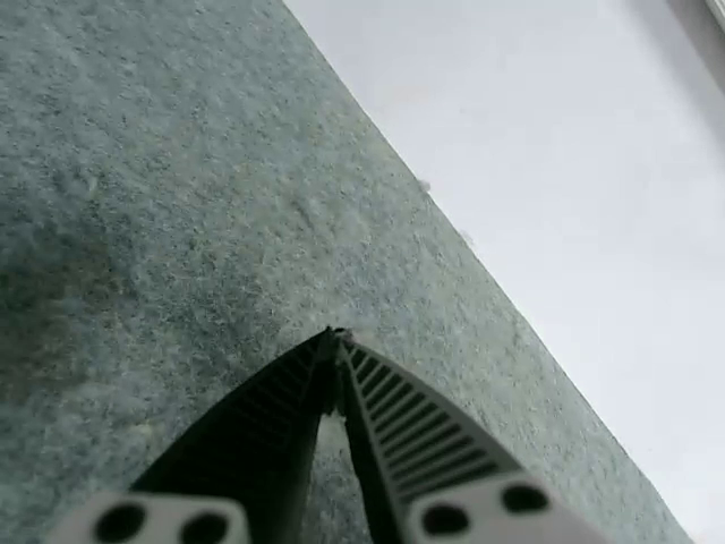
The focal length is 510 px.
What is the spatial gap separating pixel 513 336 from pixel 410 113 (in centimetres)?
20.4

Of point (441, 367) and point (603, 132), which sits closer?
point (441, 367)

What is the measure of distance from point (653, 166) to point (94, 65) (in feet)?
1.229

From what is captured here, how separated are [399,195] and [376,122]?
0.075 meters

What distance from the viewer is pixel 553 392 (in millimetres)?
438

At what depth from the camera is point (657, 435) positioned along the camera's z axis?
0.480 metres

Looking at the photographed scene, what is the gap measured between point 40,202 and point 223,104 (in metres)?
0.131

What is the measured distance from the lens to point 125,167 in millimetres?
217

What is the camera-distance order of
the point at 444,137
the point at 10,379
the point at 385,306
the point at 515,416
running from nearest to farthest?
the point at 10,379 < the point at 385,306 < the point at 515,416 < the point at 444,137

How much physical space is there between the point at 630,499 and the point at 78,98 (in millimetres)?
514

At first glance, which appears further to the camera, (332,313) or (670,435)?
(670,435)

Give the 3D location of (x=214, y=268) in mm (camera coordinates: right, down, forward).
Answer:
(-66, -3, 228)

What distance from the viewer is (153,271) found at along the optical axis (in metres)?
0.204

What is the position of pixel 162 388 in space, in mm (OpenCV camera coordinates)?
(-72, 41, 185)

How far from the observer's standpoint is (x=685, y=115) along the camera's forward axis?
36.7 centimetres

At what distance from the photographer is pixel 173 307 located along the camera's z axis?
20.3cm

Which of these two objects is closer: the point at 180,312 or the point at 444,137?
the point at 180,312

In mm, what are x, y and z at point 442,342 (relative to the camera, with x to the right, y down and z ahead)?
(54, 46, 342)

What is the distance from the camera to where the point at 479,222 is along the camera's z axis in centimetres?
44.5

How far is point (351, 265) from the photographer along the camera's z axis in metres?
0.307

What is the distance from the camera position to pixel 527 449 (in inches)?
14.25

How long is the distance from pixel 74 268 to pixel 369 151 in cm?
25.8

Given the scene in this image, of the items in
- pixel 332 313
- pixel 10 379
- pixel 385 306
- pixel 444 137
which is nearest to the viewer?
pixel 10 379
